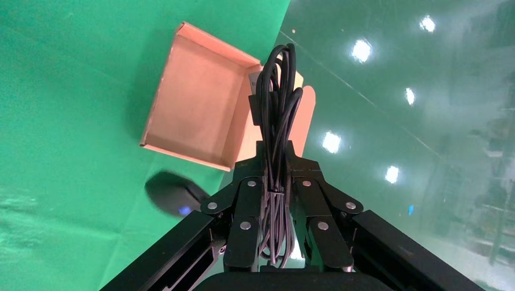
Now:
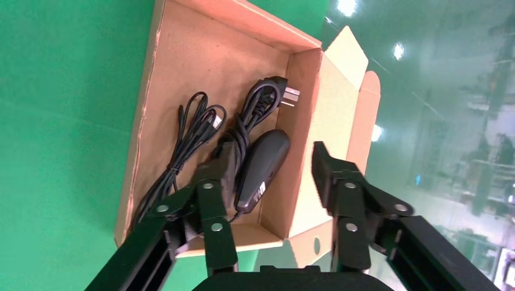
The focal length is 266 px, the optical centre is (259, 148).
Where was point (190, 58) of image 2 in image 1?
[190, 62]
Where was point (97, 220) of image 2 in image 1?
[136, 135]
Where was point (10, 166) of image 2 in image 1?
[105, 100]
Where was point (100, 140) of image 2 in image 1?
[143, 95]
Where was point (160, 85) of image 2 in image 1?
[174, 73]
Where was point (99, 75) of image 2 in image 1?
[146, 65]
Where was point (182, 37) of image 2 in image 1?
[187, 51]
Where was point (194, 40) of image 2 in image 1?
[193, 53]
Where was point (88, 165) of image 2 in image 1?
[136, 106]
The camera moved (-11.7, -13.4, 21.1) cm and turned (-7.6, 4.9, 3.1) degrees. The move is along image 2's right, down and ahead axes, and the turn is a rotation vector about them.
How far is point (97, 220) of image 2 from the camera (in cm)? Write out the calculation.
Match in image 1: (136, 135)
Lens distortion: small
Corrected for the turn = (136, 135) rotated by (7.6, -4.9, -3.1) degrees = (104, 106)
Shift in y = 106 - 220 = -114 px
Pixels from centre = 106 - 148 = -42 px
Depth = (focal length * move down - pixels from centre * move ahead) / shift = (266 * (-13.4) - (-42) * 21.1) / (-114) = (-3564.4 - (-886.2)) / (-114) = -2678.2 / (-114) = 23.5 cm
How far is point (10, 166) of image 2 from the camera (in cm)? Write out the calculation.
Match in image 1: (105, 100)
Lens distortion: small
Corrected for the turn = (105, 100) rotated by (7.6, -4.9, -3.1) degrees = (63, 68)
Shift in y = 68 - 166 = -98 px
Pixels from centre = 68 - 148 = -80 px
Depth = (focal length * move down - pixels from centre * move ahead) / shift = (266 * (-13.4) - (-80) * 21.1) / (-98) = (-3564.4 - (-1688)) / (-98) = -1876.4 / (-98) = 19.1 cm
